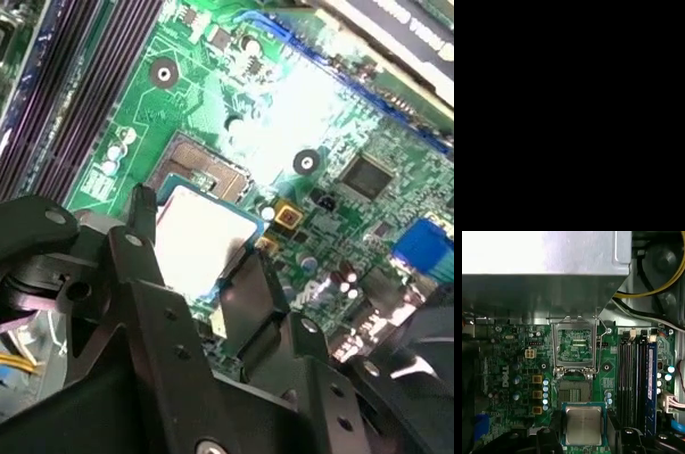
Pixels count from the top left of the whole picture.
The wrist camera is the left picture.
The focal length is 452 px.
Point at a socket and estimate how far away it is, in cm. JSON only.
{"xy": [207, 170], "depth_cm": 20.3}
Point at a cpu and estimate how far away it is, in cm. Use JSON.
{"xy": [191, 229], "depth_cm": 14.8}
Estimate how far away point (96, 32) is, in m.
0.172
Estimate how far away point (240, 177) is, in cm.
20.6
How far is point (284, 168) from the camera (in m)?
0.206
